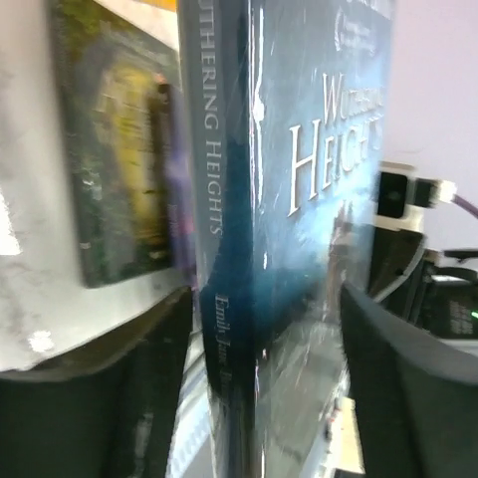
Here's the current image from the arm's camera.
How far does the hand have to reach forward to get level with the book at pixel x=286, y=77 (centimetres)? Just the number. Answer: 2.4
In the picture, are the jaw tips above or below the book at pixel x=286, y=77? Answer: below
